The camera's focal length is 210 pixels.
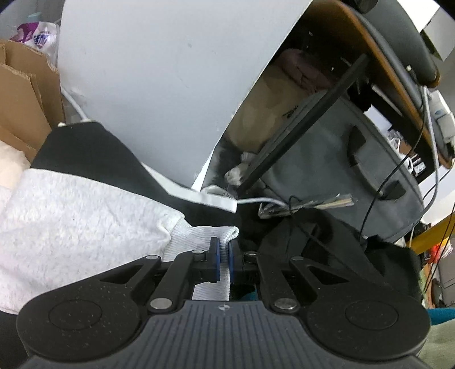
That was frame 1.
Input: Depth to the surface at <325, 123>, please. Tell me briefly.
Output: I'd say 36.3 cm.
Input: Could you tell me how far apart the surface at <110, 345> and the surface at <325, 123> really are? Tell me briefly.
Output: They're about 42.8 cm apart.
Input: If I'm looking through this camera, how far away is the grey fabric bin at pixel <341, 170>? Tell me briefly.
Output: It's 37.4 cm away.
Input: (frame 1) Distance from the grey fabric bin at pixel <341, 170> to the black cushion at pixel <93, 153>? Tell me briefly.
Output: They're about 40.8 cm apart.
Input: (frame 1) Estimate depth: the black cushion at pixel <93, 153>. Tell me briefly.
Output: Close to 18.6 cm.
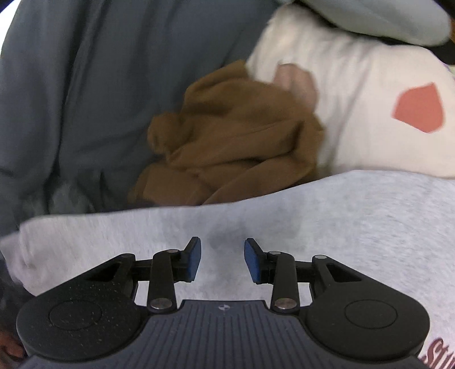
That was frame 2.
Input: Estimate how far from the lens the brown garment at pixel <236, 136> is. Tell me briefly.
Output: 21.9 cm, roughly.
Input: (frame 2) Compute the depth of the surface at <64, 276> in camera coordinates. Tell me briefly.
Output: Its depth is about 22.8 cm.
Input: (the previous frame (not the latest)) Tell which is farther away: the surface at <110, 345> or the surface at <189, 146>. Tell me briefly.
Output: The surface at <189, 146>.
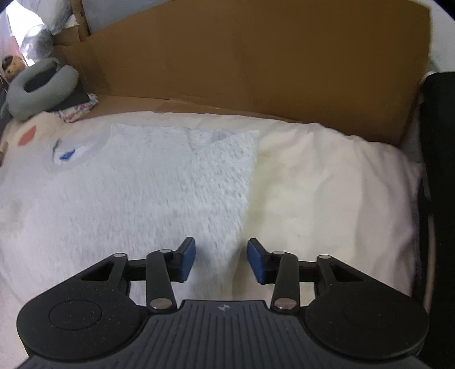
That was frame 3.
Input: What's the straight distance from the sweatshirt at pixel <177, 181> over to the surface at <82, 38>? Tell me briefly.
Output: Just about 63.7 cm.
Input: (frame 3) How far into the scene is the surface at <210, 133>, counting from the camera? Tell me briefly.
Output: About 26.5 cm.
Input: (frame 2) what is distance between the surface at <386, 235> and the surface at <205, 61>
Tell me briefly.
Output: Estimated: 28.9 cm.
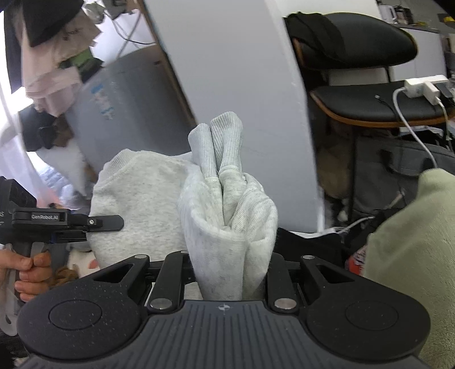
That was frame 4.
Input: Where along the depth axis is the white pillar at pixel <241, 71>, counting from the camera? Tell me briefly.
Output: It's 33.9 cm away.
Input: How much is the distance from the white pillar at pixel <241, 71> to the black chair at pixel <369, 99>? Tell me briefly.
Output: 29.1 cm or so.
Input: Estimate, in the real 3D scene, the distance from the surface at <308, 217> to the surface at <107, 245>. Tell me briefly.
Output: I get 44.6 cm.
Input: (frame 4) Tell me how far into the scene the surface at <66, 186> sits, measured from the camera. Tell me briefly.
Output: I'd say 94.4 cm.
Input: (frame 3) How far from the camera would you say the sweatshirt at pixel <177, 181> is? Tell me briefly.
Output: 21.6 cm, roughly.
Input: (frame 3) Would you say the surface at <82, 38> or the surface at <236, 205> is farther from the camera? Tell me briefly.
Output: That would be the surface at <82, 38>.
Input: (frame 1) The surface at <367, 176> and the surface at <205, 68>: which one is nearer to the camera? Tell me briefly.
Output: It's the surface at <205, 68>.
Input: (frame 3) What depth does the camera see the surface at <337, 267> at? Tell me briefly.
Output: Maybe 7.9 cm.
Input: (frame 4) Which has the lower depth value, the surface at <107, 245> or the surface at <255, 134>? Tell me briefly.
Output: The surface at <107, 245>, by the look of it.
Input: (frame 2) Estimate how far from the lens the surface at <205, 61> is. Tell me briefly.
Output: Depth: 23.4 cm.
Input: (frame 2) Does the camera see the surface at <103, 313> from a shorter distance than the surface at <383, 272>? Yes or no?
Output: yes
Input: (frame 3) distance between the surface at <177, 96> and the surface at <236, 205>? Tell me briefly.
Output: ~33.9 cm
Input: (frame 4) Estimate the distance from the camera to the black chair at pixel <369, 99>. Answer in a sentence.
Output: The camera is 36.0 cm from the black chair at pixel <369, 99>.
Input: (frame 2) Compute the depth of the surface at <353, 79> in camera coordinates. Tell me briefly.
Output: Estimated at 18.4 cm.
